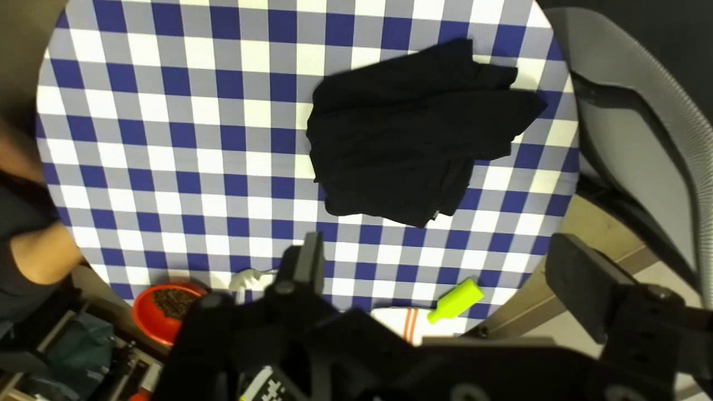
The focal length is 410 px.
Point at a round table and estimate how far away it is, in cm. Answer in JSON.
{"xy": [184, 111], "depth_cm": 66.2}
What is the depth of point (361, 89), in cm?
63.1
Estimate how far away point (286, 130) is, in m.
0.677
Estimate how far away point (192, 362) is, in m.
0.086
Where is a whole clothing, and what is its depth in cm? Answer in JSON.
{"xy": [406, 140], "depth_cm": 64.8}
